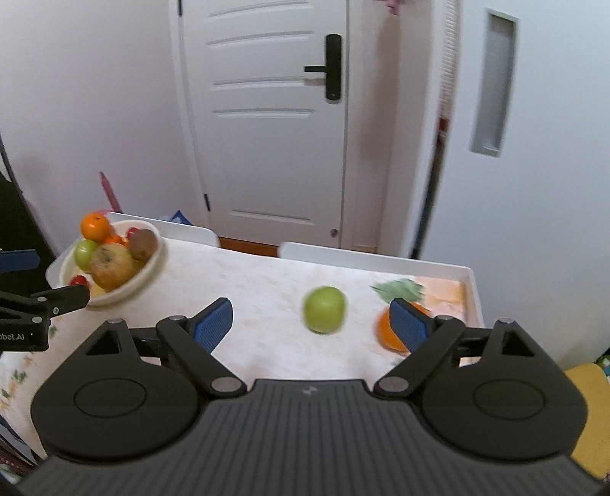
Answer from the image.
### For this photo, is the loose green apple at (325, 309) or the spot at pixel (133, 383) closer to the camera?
The spot at pixel (133, 383) is in front.

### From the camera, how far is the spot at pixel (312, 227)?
Roughly 150.4 cm from the viewpoint.

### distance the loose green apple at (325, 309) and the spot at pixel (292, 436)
Estimated: 26.5 cm.

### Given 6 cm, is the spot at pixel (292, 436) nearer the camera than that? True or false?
True

